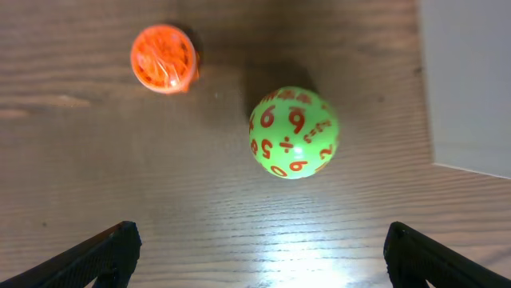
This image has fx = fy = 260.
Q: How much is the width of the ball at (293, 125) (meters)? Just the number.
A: 0.060
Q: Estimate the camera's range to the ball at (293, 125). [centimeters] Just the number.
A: 16.1
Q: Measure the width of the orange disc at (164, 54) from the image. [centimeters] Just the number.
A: 5.2
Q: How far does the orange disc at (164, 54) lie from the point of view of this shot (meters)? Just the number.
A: 0.203
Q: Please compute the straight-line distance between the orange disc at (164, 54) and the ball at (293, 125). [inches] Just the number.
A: 4.7
